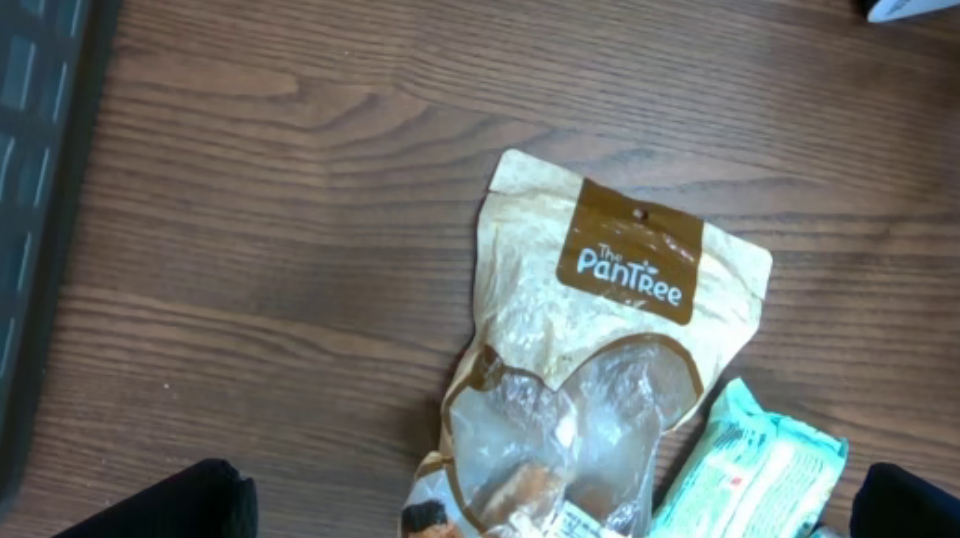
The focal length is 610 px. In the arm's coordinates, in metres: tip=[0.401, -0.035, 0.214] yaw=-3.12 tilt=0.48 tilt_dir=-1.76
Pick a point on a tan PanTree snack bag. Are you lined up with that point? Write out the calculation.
Tan PanTree snack bag: at (621, 288)
Spot straight below the gripper: (490, 358)
Offset right in the image ≈ 0.062 m
Offset up in the image ≈ 0.033 m
Image right, in the arm's axes = (cos(yaw), sin(yaw)) = (cos(-3.12), sin(-3.12)) = (-1.000, -0.022)
Image up, in the arm's axes = (-sin(yaw), cos(yaw)) = (0.022, -1.000)
Move = offset right × image right + offset up × image up = 0.062 × (-1.000, -0.022) + 0.033 × (0.022, -1.000) = (-0.061, -0.034) m
New position = tip + move = (0.401, -0.035) + (-0.061, -0.034) = (0.340, -0.069) m
Length of the move = √((-0.061)² + (-0.034)²) = 0.070 m
Lined up (within 0.02 m)? 0.070 ≥ 0.02, so no
